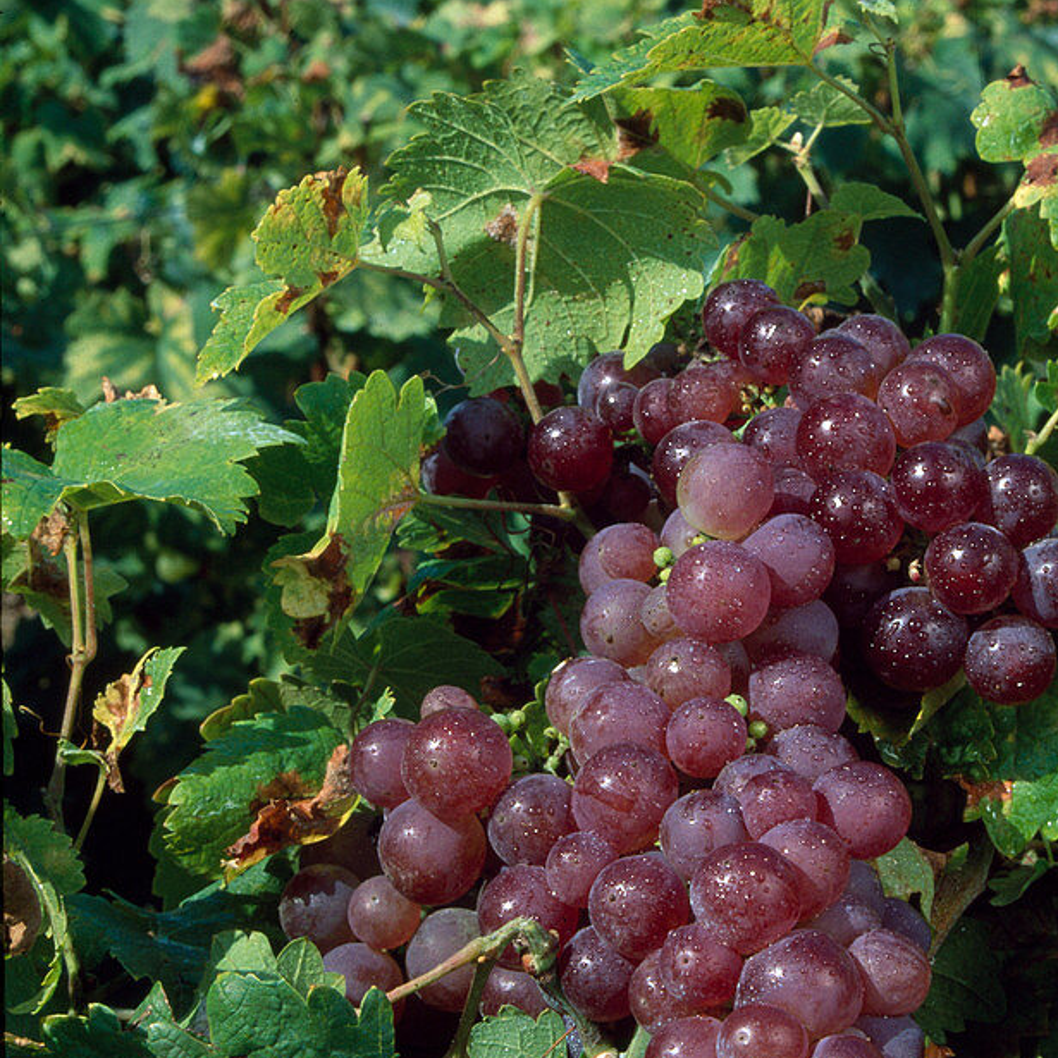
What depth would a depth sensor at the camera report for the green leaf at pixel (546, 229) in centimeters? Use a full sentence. The green leaf at pixel (546, 229) is at a depth of 47.5 cm.
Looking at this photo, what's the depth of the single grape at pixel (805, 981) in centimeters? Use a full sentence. The distance between the lens and the single grape at pixel (805, 981) is 35.4 cm.
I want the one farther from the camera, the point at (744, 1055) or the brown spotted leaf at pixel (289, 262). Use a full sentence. Ranking the point at (744, 1055) and the brown spotted leaf at pixel (289, 262) by depth, the farther comes out as the brown spotted leaf at pixel (289, 262).
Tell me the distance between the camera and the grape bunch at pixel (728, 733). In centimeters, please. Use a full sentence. The distance between the lens and the grape bunch at pixel (728, 733) is 38.4 cm.
